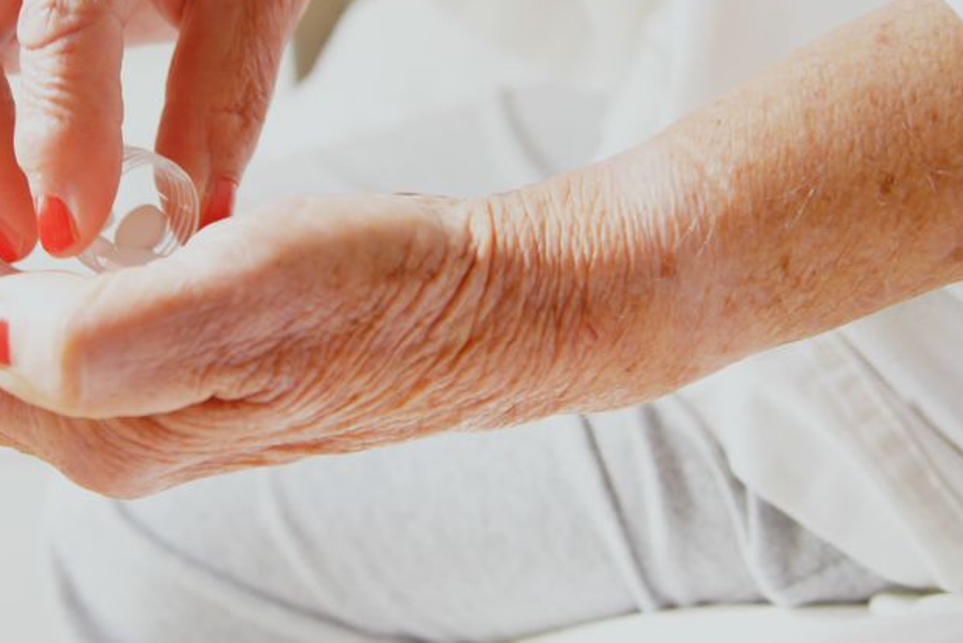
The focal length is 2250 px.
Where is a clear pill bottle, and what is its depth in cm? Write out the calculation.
Location: (145, 214)
Edge pixels: (103, 271), (176, 165)
Apparent size = sqrt((176 - 103)**2 + (271 - 165)**2) = 129 px
Physical size ~ 2.5 cm
Distance = focal length * physical size / apparent size = 2250 * 2.5 / 129 = 43.6 cm
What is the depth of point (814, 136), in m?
0.375
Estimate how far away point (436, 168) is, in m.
0.575
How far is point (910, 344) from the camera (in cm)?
43.1
